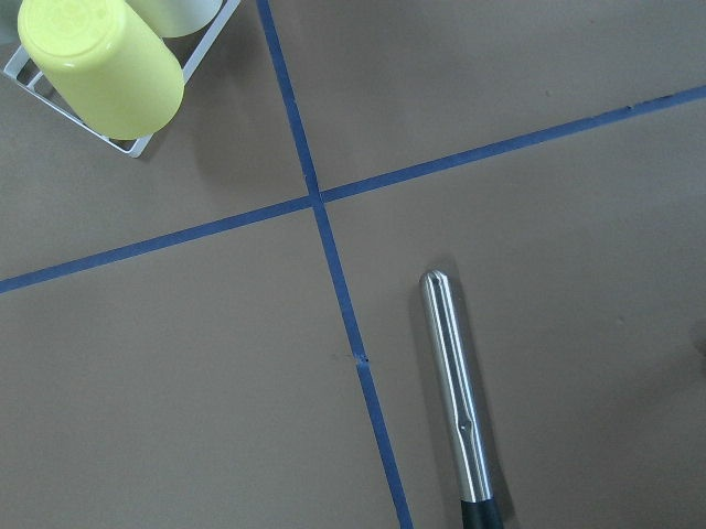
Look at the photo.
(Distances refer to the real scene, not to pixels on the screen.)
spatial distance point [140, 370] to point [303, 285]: 14.9 cm
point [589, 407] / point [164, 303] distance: 34.8 cm
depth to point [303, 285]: 41.5 cm
